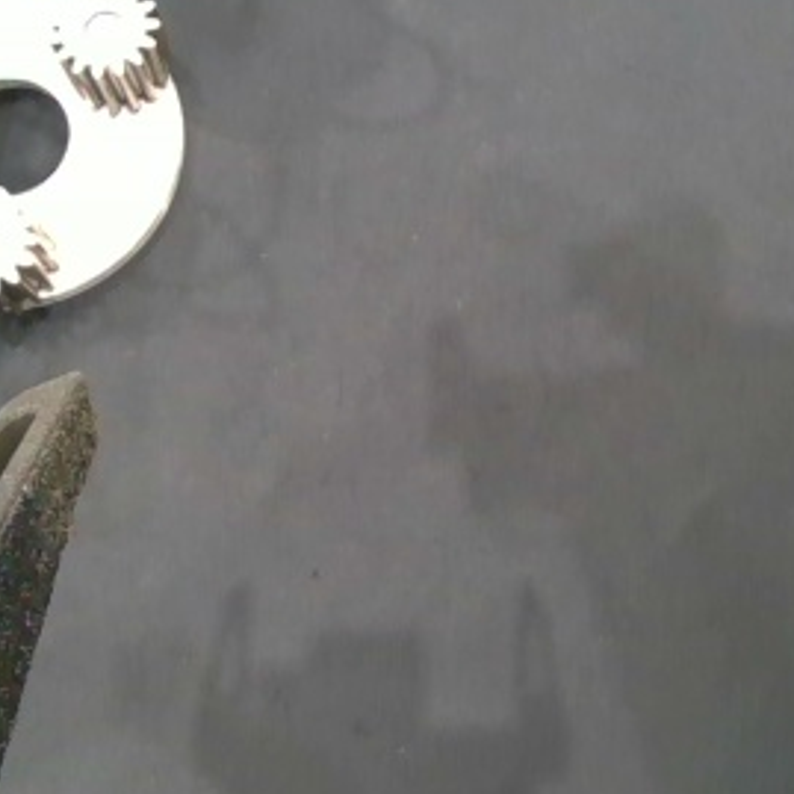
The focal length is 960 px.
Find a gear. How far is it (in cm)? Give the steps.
Position in the image: (110, 48)
Edges: (69, 70), (159, 19)
Apparent size = √((159 - 69)² + (70 - 19)²) = 103 px
Physical size ≈ 4.0 cm
Depth = focal length · physical size / apparent size = 960 · 4.0 / 103 = 37.3 cm
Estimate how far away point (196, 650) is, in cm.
35.3
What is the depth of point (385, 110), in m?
0.386
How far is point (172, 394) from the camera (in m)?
0.368
